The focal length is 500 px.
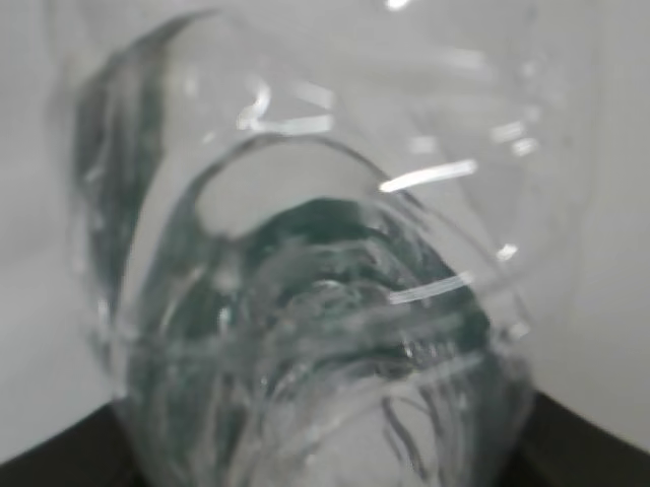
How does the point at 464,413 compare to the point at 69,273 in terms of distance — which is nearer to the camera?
the point at 464,413

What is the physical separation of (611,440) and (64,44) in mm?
327

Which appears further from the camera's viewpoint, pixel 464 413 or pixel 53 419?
pixel 53 419

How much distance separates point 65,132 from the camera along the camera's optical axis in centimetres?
28.2

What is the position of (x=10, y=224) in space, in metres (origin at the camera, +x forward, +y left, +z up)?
(0.252, 0.159, 0.000)

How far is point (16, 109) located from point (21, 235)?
7.0cm

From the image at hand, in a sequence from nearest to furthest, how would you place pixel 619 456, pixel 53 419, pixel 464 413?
pixel 619 456, pixel 464 413, pixel 53 419

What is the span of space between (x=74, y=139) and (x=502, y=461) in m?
0.283

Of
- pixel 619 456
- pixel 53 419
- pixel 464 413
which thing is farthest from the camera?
pixel 53 419

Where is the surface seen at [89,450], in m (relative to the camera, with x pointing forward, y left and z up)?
(0.067, 0.032, -0.030)

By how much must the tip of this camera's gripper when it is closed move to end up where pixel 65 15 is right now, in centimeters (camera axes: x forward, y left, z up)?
(17.7, 15.4, 15.0)

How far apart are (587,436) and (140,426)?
63 mm

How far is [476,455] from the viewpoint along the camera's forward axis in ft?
0.269

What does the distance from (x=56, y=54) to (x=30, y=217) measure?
0.328 feet

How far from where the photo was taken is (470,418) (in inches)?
3.35

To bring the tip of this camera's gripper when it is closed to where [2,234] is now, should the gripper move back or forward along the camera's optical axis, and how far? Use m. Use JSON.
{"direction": "forward", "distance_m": 0.127}

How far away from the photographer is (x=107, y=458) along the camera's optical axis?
0.065 m

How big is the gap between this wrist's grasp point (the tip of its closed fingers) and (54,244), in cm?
20.2

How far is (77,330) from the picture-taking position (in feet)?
0.855

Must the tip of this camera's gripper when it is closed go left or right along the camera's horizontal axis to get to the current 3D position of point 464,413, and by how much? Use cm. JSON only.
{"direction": "right", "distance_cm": 2.6}

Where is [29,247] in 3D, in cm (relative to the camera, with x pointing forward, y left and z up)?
(25.6, 15.1, -1.1)

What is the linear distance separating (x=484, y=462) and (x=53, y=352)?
0.778 feet

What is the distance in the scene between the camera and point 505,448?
2.74 inches

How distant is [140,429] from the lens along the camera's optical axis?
73 millimetres

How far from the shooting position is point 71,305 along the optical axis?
0.858 ft

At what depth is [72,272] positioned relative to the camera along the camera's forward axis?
267 millimetres
